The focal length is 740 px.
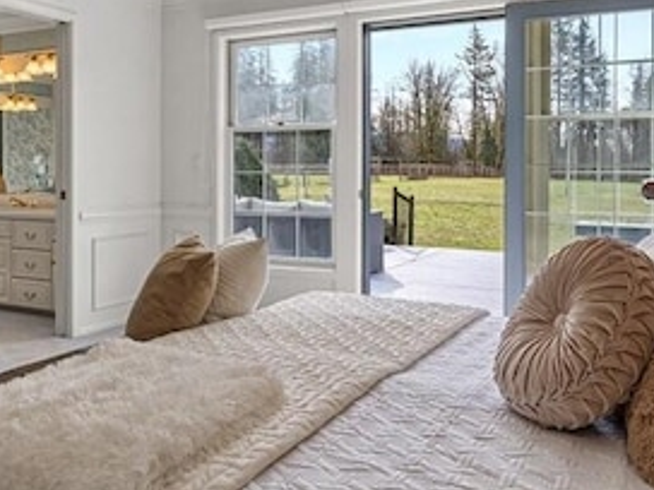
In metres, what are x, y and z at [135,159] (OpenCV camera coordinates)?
(-1.39, -0.62, 5.16)

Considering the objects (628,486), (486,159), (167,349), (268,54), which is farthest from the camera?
(486,159)

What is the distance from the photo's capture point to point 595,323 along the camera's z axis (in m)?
1.50

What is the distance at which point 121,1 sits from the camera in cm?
487

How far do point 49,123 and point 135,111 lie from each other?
1828 mm

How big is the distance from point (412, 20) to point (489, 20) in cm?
48

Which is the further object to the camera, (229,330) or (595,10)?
(595,10)

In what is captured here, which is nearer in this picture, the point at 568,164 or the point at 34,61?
the point at 568,164

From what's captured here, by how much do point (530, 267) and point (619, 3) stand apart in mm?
1518

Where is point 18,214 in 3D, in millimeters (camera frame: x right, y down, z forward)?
(-2391, -234, 5467)

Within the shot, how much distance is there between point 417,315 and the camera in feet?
8.31

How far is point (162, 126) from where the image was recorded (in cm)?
537

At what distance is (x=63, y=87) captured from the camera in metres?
4.56

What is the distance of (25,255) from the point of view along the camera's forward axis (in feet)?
18.1

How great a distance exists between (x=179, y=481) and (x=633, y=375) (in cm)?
84

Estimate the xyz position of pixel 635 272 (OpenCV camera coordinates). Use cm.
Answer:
(60, 4, 154)

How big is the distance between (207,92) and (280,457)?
4.19 meters

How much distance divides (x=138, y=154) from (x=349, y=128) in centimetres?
155

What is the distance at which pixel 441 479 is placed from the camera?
1302mm

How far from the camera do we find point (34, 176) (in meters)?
6.52

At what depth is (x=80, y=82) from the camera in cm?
460

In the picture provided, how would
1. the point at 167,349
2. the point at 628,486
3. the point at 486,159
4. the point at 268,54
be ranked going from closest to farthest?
the point at 628,486
the point at 167,349
the point at 268,54
the point at 486,159

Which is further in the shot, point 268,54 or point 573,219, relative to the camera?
point 268,54
